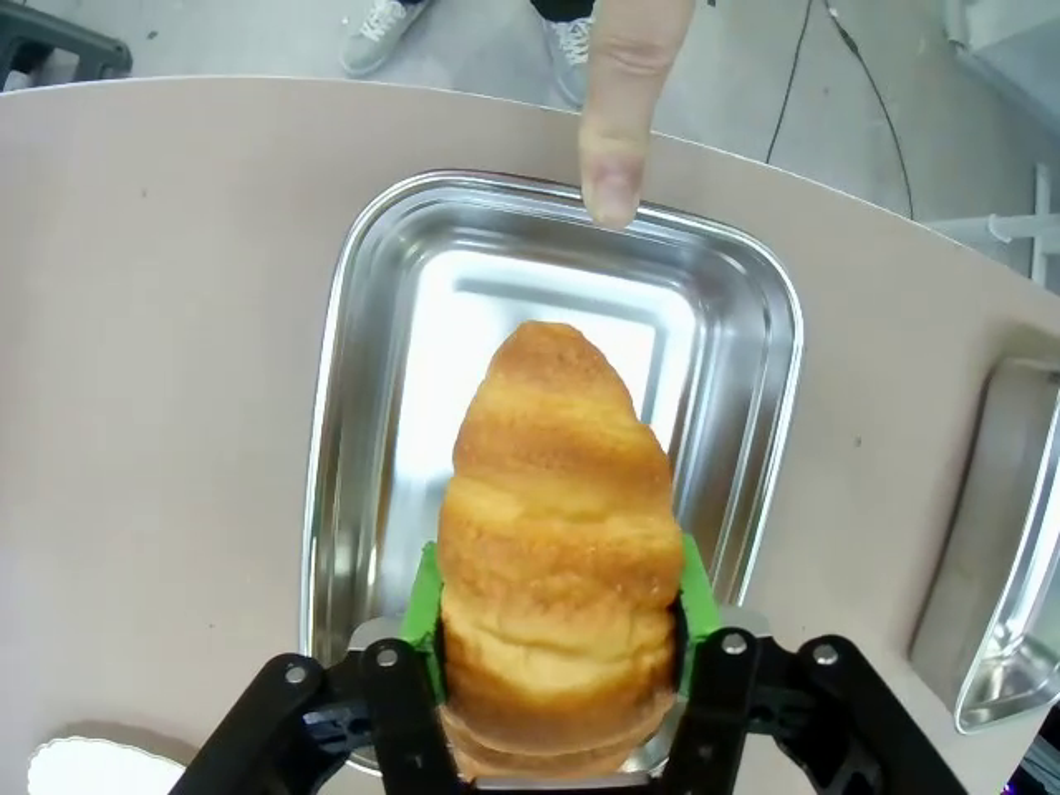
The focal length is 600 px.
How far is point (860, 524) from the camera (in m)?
0.23
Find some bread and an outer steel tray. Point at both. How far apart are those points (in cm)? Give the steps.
Bread: at (557, 529), depth: about 11.1 cm
Outer steel tray: at (987, 636), depth: about 18.8 cm
Difference across the image: about 20.4 cm
Depth difference = 18.8 - 11.1 = 7.7 cm
Straight-line distance = sqrt(difference across the image^2 + depth difference^2) = sqrt(20.4^2 + 7.7^2) = 21.8 cm
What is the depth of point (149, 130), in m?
0.18
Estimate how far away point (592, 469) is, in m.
0.11
